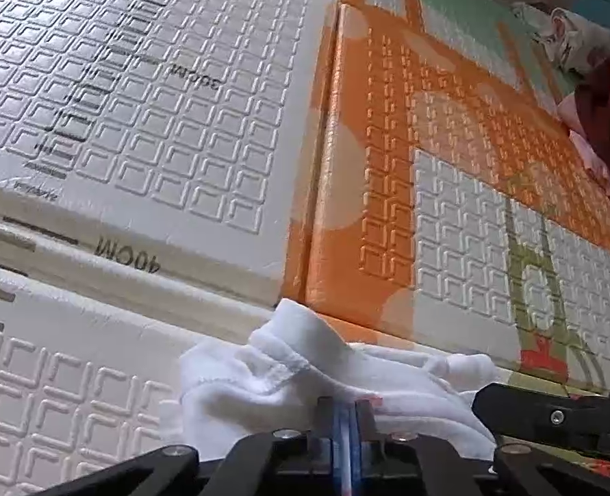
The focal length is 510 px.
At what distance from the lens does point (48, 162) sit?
0.649ft

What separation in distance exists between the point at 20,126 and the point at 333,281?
0.528ft

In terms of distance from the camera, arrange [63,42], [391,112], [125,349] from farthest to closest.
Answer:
[391,112]
[63,42]
[125,349]

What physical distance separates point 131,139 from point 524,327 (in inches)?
9.23

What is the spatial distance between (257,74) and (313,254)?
0.12 meters

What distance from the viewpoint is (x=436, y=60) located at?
0.40m

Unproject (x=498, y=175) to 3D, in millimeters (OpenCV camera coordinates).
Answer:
(137, -53, 344)

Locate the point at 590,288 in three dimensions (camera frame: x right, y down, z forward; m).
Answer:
(0.208, 0.026, 0.332)

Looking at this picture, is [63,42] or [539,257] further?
[539,257]

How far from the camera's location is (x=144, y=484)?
0.08 meters

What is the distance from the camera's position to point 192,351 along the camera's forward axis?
17.3 centimetres

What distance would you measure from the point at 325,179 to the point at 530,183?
0.614ft

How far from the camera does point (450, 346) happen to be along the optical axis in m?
0.24

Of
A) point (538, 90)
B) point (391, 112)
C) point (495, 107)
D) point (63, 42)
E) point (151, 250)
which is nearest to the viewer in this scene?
point (151, 250)

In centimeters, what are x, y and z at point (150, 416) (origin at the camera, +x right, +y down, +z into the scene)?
(-5.4, 5.7, 16.6)

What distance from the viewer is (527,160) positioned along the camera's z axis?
37.9cm

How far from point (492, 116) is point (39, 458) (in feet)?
1.27

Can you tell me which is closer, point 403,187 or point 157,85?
point 157,85

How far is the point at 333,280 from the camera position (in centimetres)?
23.3

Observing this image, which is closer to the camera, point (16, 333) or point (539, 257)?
point (16, 333)

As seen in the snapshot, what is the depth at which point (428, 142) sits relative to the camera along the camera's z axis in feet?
1.06

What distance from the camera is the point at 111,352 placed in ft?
0.56

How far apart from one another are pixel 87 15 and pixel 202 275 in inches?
6.87
